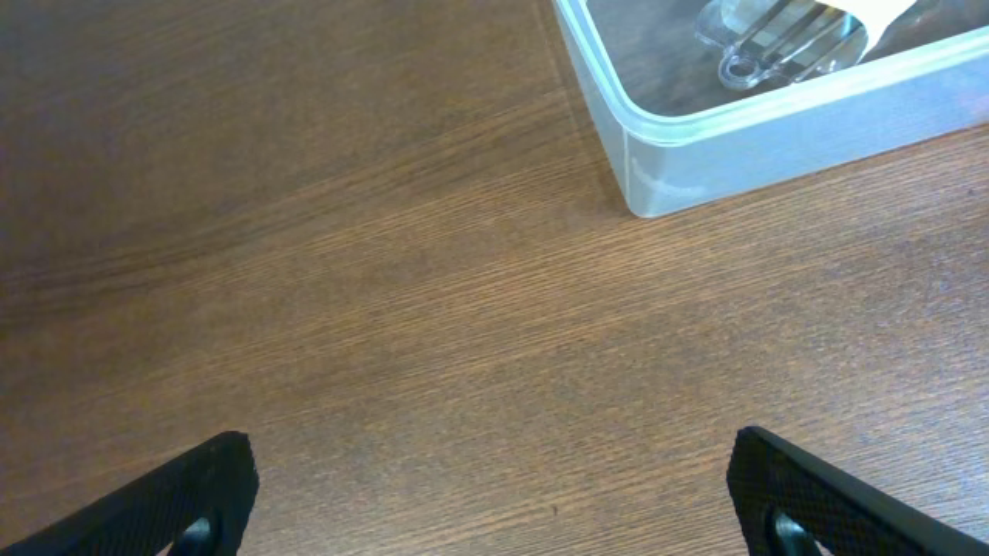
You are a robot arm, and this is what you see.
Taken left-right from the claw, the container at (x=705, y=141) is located 66mm to the right.
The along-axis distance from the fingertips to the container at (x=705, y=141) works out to 88mm.
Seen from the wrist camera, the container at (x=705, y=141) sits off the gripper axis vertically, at 42mm up.
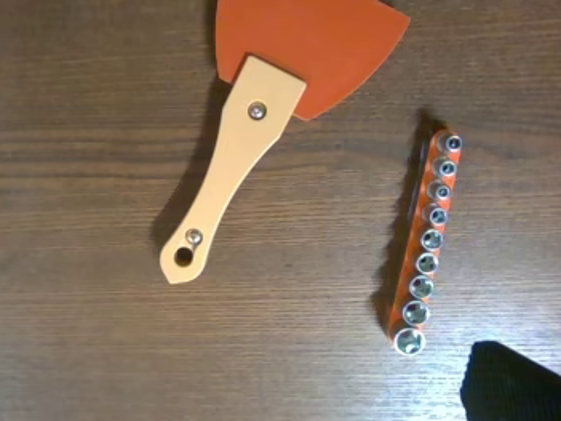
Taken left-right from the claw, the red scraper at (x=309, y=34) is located 50mm to the right.
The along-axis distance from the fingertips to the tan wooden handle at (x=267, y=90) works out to 194mm.
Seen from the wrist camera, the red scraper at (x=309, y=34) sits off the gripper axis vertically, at 25mm up.
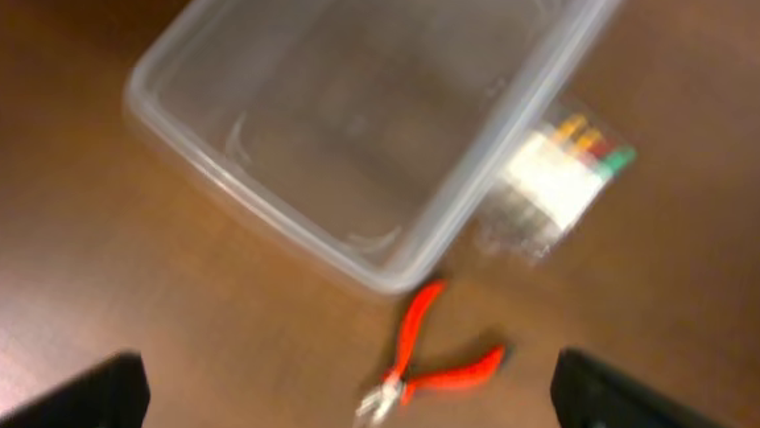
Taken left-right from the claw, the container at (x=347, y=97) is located 5mm to the left.
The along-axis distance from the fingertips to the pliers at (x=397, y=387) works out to 143mm.
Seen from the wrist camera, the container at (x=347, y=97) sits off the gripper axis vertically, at 12mm up.
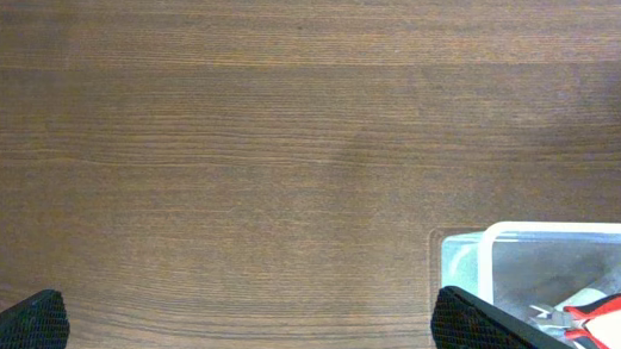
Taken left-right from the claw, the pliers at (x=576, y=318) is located 279mm to the right.
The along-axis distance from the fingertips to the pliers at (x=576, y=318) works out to 171mm.
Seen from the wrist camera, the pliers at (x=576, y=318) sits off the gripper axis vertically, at 186mm down.
